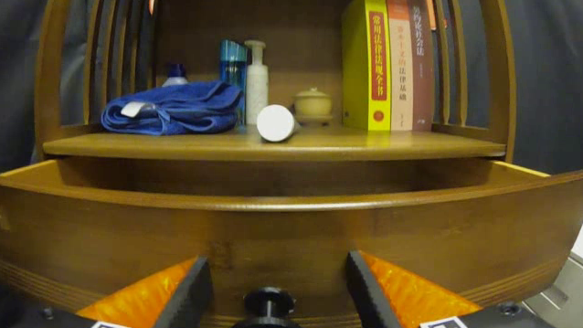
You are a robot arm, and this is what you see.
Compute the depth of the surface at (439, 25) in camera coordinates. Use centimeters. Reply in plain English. The range from the camera to the surface at (439, 25) is 40.4 centimeters.
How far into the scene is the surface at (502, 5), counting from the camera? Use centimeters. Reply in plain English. From where the picture was taken, the surface at (502, 5) is about 23.7 centimeters away.
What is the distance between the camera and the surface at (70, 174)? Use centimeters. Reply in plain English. From the lens, the surface at (70, 174) is about 29.2 centimeters away.
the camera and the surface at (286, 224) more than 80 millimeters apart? yes
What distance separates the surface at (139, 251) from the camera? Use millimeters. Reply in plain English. The estimated depth of the surface at (139, 251) from the camera is 145 millimeters.
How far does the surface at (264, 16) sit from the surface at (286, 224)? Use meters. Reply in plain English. The direct distance between the surface at (286, 224) and the surface at (264, 16) works out to 0.595 meters.
